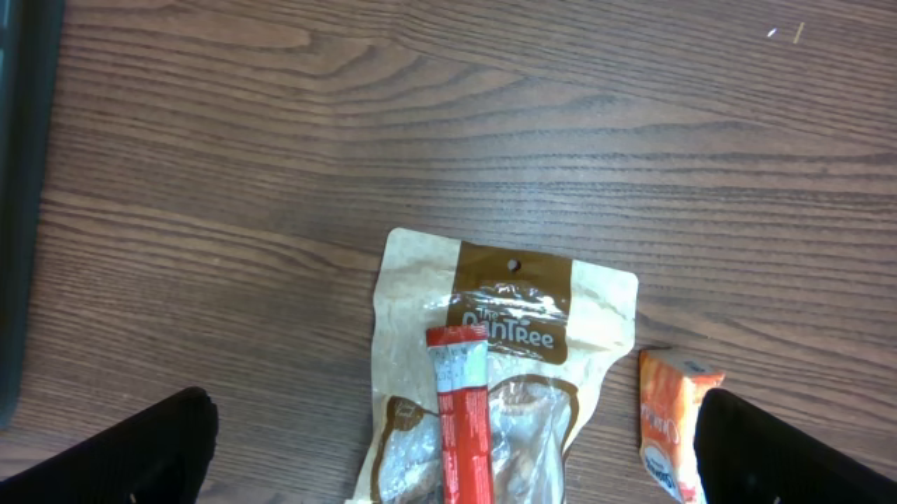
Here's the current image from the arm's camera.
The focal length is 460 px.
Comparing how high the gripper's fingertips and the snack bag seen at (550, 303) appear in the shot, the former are lower.
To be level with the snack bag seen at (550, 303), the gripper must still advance 15.5 centimeters.
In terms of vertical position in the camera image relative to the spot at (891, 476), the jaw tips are further up.
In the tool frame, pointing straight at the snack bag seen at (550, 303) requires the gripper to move down.
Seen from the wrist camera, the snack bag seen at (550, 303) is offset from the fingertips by 5.8 centimeters to the right.
